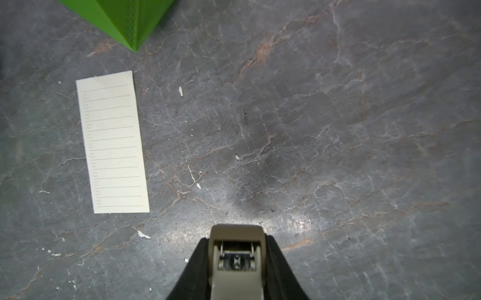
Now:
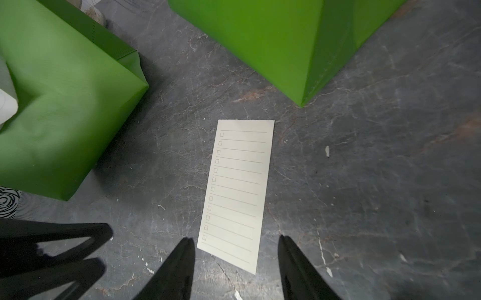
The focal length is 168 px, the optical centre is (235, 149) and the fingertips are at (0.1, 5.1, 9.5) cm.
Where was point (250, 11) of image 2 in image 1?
out of view
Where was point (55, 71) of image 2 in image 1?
out of view
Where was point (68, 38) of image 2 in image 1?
out of view
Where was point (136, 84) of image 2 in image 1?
out of view
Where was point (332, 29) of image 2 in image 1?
out of view
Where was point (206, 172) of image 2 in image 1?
[81, 140]
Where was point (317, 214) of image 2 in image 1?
[183, 146]
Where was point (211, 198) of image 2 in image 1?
[94, 165]
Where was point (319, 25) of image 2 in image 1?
out of view
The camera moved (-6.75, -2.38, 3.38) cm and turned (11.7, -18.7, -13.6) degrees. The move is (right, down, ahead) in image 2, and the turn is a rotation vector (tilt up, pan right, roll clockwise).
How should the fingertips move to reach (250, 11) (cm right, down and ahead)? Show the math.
In image 1: out of view, so can't triangulate
Depth by eye ~ 10.4 cm
Right of the camera ~ 0.9 cm
Down from the camera ~ -8.0 cm
From the fingertips = (right, down, depth) - fingertips = (0.9, -8.0, 10.4) - (0.1, 5.1, 9.5) = (0.8, -13.1, 0.9) cm
Between the fingers? no
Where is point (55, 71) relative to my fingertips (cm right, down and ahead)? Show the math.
In image 1: out of view, so can't triangulate
Depth by eye ~ 19.5 cm
Right of the camera ~ -20.9 cm
Down from the camera ~ -8.5 cm
From the fingertips = (right, down, depth) - fingertips = (-20.9, -8.5, 19.5) - (0.1, 5.1, 9.5) = (-21.0, -13.6, 10.0) cm
Between the fingers? no
